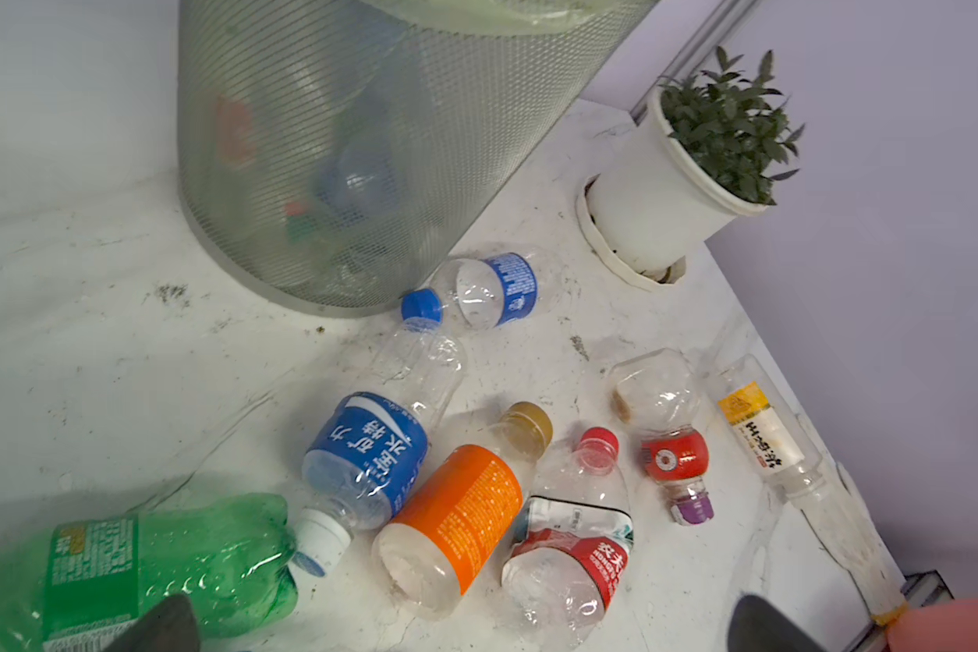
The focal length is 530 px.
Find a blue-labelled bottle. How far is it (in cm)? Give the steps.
Pixel: (369, 446)
Edges: (335, 411), (419, 469)
Span in pixels = sqrt((419 - 335)^2 + (469 - 411)^2) = 102 px
True span: about 5.9 cm
Depth = focal length * true span / span in pixels = 530 * 5.9 / 102 = 30.7 cm
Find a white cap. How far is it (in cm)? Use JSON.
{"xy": [322, 540], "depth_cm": 27.7}
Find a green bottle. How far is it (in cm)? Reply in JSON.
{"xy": [21, 625], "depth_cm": 20.6}
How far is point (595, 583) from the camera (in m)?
0.323
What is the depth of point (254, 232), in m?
0.337
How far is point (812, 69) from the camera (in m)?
0.713
